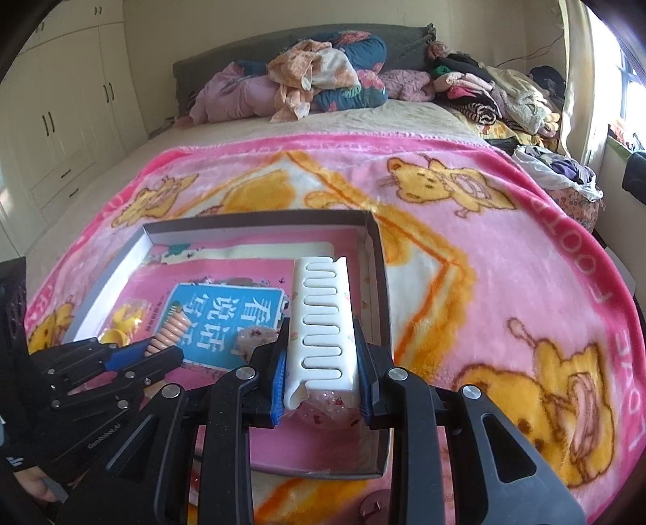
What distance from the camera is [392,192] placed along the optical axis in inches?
13.36

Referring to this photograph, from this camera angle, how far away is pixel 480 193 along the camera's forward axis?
1.075 feet

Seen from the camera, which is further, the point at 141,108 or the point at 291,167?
the point at 141,108

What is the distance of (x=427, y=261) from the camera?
0.233 meters

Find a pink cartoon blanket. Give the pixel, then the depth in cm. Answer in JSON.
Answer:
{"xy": [505, 263], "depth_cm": 21.9}

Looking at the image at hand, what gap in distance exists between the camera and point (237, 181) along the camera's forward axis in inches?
16.25

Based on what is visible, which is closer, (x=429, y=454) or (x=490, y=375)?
(x=429, y=454)

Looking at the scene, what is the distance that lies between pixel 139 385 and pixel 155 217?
1.144ft

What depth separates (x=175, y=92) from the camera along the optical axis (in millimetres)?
1686

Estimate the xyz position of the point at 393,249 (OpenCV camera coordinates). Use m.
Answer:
(0.076, -0.016, 0.253)

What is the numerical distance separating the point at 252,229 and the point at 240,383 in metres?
0.220

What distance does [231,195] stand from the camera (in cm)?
37.7

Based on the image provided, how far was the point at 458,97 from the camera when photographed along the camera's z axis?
1.003 meters

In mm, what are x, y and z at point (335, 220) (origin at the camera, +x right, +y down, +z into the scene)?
(15, -46, 253)

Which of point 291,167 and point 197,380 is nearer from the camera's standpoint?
point 197,380

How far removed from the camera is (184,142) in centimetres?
91.1

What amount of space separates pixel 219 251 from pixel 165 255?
86 mm

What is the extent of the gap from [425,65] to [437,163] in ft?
5.041
